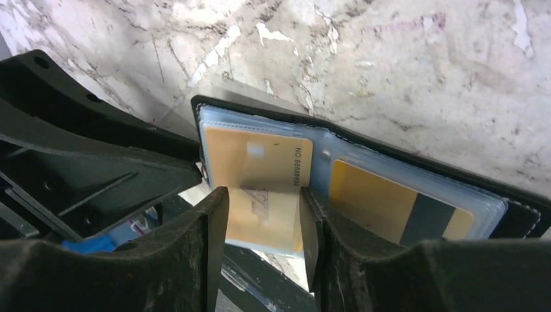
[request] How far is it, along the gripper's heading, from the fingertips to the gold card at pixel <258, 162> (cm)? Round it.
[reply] Roughly 1 cm ahead of the tips.
